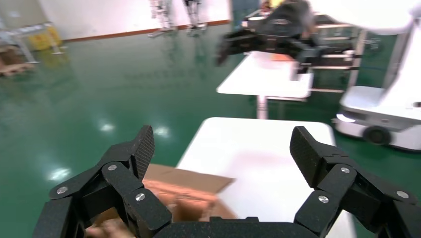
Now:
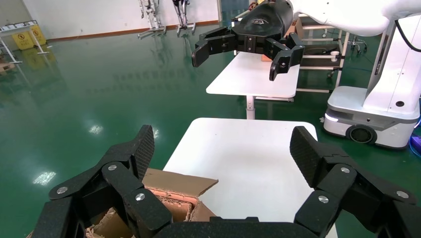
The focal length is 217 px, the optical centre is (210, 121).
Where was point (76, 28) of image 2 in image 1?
[90, 28]
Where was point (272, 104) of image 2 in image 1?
[284, 104]
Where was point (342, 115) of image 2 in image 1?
[356, 115]
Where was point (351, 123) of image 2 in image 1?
[366, 124]
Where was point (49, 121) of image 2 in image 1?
[64, 119]
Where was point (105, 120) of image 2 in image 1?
[115, 118]
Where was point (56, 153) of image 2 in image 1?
[71, 151]
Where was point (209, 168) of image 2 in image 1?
[222, 167]
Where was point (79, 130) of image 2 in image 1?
[91, 128]
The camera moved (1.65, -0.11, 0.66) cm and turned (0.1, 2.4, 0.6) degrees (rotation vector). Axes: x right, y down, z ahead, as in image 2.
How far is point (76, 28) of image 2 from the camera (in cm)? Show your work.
Same point in image 1: (90, 28)
Lens distortion: small
With the camera's turn undone = (90, 28) rotated by (-0.1, -2.4, -0.6) degrees = (77, 27)
Shift in x = 77 - 76 = 1 px, too small to triangulate
Estimated depth: about 708.4 cm
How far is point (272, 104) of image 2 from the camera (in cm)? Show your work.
Same point in image 1: (284, 104)
Lens distortion: small
With the camera's turn undone = (284, 104) rotated by (-0.1, -2.4, -0.6) degrees = (274, 104)
Shift in x = 274 - 272 = 2 px, too small to triangulate
Estimated depth: about 246.9 cm
